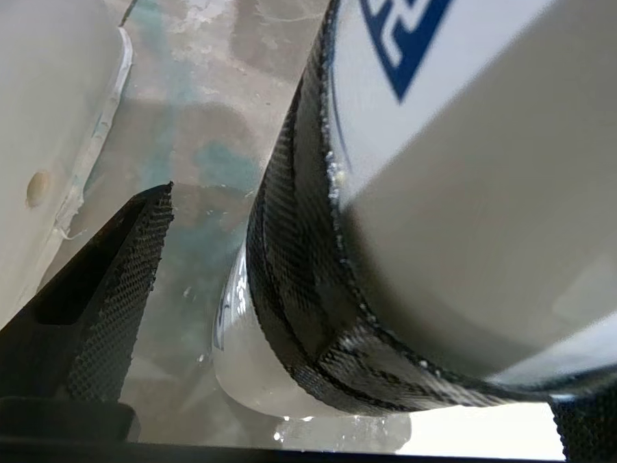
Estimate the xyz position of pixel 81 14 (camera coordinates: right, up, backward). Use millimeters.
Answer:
(-112, 107, -209)

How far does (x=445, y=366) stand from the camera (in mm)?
67

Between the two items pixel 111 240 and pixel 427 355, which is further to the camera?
pixel 111 240

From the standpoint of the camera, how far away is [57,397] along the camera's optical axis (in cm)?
6.4

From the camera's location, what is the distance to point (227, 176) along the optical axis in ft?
0.874

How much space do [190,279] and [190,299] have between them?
0.036ft

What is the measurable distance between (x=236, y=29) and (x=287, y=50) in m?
0.039

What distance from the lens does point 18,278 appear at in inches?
7.95

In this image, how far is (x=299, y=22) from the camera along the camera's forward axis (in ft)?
1.078

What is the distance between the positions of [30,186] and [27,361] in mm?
158

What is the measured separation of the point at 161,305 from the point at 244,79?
16.1 cm

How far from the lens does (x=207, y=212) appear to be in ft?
0.834

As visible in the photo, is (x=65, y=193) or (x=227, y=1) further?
(x=227, y=1)

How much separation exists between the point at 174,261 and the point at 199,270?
0.015 metres

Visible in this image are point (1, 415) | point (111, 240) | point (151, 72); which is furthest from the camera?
point (151, 72)

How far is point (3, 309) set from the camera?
0.195 meters

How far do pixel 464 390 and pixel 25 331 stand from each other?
72mm

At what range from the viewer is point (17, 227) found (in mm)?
191

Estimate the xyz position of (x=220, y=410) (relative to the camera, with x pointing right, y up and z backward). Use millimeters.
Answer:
(-45, -91, -221)

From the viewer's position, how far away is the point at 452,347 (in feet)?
0.210

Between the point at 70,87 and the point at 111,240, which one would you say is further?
the point at 70,87

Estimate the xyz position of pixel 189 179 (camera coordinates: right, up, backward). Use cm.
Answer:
(-7.1, 3.1, -25.9)

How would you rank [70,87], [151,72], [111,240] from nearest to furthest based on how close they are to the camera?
[111,240]
[70,87]
[151,72]
